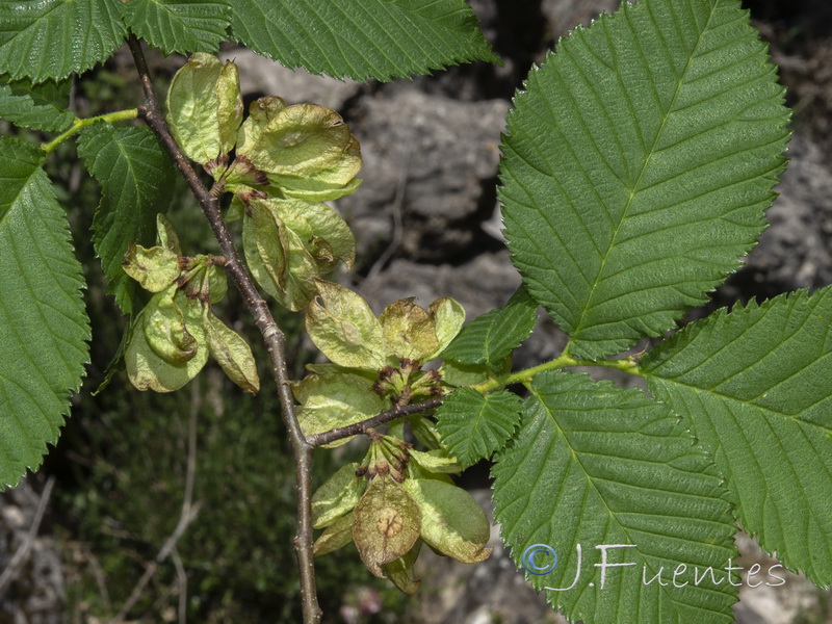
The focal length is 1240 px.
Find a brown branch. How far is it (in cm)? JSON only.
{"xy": [371, 422], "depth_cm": 24.5}
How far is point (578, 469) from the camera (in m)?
0.243
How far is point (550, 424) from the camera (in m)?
0.245
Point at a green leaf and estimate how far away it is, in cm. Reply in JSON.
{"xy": [126, 197], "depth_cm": 25.8}
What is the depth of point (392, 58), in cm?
26.9
